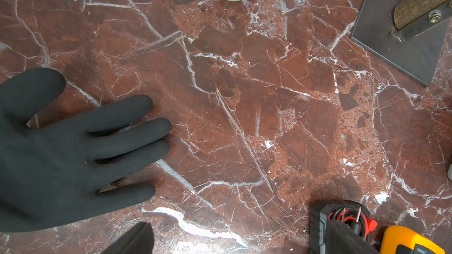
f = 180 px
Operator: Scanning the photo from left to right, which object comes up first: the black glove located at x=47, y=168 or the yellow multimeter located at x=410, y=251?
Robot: The black glove.
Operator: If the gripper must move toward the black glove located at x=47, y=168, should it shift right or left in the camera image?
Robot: Left.
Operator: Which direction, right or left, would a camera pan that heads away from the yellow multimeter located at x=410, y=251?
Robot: Left.
